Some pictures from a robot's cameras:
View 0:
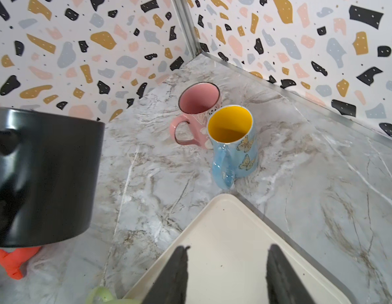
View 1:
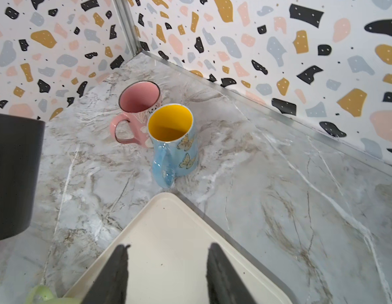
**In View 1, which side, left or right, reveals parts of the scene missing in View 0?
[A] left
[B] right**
B

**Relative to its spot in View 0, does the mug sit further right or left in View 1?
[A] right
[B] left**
B

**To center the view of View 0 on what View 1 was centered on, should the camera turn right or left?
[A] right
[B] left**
A

